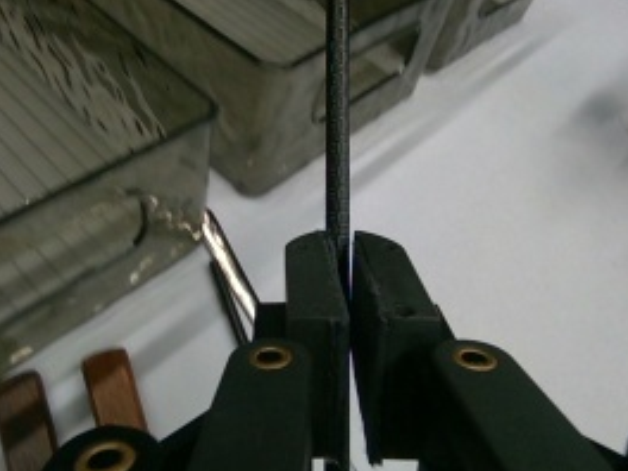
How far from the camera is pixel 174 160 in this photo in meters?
0.171

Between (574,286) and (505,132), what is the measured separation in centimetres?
11.5

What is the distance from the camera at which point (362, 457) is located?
0.632 feet

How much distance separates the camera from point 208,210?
0.804ft

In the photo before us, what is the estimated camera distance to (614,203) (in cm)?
31.4

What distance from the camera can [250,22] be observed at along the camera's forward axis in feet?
1.140

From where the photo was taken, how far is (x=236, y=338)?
0.690 feet

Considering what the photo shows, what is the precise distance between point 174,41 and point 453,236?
16.4cm

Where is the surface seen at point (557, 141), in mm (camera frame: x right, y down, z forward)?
(158, -61, 341)

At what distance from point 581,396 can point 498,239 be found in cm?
8.6

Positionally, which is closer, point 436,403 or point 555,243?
point 436,403

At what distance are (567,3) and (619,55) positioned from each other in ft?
0.250

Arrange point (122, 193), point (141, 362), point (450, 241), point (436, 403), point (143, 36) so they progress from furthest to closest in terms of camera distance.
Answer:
point (450, 241), point (143, 36), point (141, 362), point (122, 193), point (436, 403)

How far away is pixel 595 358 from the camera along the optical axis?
0.243 metres

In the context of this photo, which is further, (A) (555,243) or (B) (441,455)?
(A) (555,243)

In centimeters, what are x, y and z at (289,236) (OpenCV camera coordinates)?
(-1.2, 0.1, 24.9)

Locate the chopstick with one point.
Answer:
[338, 124]

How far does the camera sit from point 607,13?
47.5 centimetres
